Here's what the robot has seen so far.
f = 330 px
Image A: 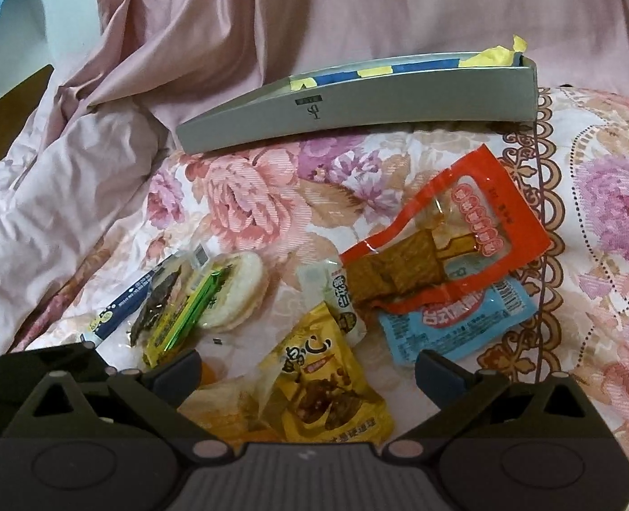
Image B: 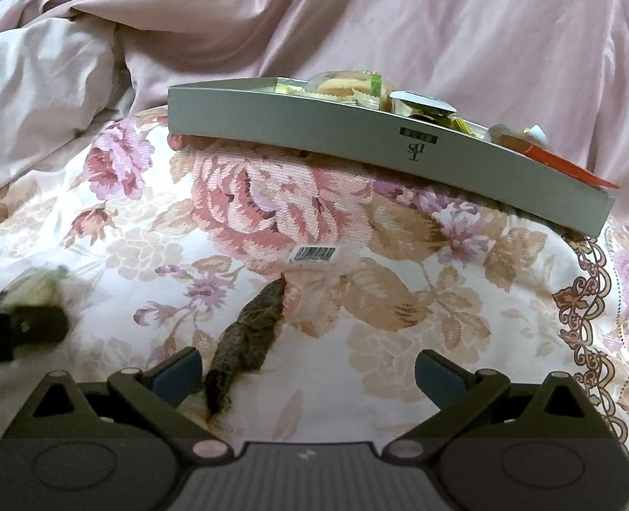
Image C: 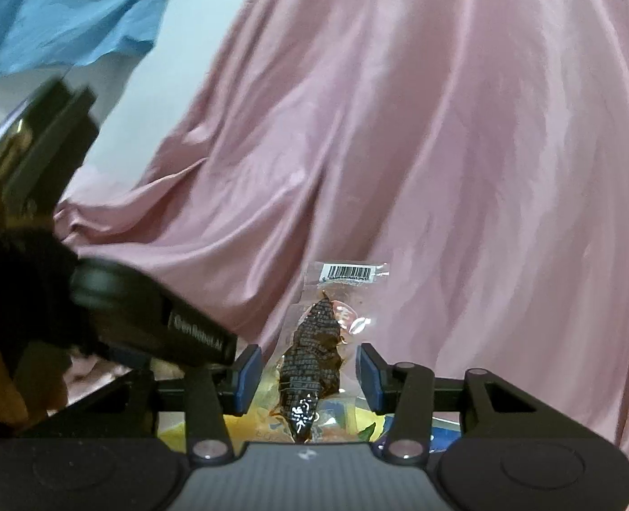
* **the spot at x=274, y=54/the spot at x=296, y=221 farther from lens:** the spot at x=274, y=54
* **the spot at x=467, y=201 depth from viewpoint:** 43.6 cm
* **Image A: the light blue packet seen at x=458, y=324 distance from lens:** 17.3 cm
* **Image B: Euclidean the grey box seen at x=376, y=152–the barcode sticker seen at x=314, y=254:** 7.8 cm
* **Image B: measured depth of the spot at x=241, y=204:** 24.4 cm
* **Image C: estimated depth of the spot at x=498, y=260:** 38.1 cm
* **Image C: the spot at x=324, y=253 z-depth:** 42.6 cm
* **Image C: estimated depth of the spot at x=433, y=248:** 46.2 cm
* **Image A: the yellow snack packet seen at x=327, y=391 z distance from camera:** 17.8 cm
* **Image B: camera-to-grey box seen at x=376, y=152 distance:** 19.9 cm
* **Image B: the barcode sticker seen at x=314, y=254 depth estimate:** 22.3 cm
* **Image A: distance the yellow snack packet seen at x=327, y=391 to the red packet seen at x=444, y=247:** 10.6 cm
